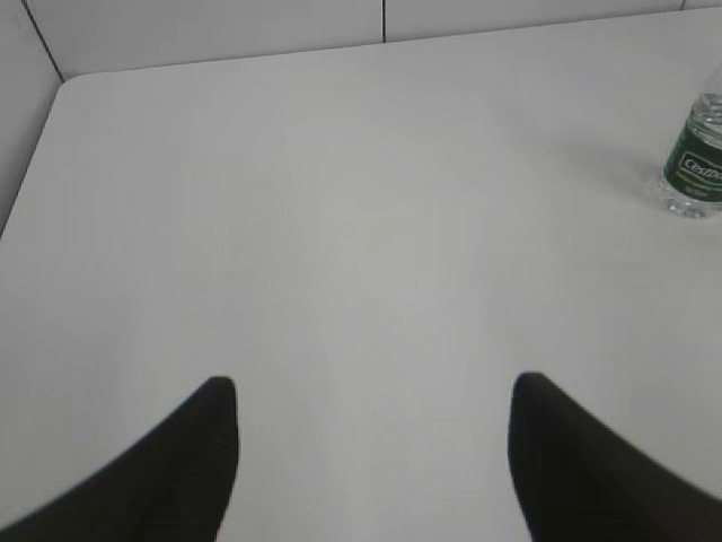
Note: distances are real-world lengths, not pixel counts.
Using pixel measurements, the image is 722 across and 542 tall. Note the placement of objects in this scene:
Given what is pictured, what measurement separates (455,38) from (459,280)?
399 mm

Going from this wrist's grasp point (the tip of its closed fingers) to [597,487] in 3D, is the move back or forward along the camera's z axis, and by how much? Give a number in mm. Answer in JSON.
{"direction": "back", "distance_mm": 39}

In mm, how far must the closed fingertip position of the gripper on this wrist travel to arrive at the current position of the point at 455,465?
241

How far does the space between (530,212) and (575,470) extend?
1.359 ft

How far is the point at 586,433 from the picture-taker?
0.092 meters

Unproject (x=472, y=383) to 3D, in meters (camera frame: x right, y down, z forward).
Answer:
(0.074, 0.087, 0.372)

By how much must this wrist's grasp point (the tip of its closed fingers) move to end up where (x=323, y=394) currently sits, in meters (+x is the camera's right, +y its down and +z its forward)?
(-0.028, 0.060, 0.252)

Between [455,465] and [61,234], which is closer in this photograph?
[455,465]

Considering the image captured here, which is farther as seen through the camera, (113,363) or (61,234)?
(61,234)

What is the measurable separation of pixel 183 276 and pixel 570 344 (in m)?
0.300

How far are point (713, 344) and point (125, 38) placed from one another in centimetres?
64.9

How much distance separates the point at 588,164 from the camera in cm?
52.0

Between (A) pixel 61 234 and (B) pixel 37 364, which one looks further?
(A) pixel 61 234

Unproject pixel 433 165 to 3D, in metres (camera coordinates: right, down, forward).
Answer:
(0.070, -0.084, 0.533)

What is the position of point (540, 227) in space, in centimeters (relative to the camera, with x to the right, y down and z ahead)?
(15.1, -2.1, 46.8)

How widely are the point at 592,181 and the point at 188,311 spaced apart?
14.43 inches

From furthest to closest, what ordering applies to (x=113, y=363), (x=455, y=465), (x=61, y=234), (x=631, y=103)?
(x=631, y=103)
(x=61, y=234)
(x=113, y=363)
(x=455, y=465)

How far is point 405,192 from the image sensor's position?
0.508 meters

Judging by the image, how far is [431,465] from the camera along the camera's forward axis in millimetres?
336

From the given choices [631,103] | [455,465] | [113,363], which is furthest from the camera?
[631,103]

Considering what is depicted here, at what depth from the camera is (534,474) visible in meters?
0.105

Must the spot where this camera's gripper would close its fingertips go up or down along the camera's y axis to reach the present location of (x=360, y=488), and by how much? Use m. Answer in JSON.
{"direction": "down", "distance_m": 0.104}

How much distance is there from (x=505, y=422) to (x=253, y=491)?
16.1cm

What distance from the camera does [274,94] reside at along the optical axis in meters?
0.633

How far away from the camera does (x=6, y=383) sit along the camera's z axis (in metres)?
0.390

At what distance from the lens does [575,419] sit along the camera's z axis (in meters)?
0.097

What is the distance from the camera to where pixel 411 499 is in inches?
12.74
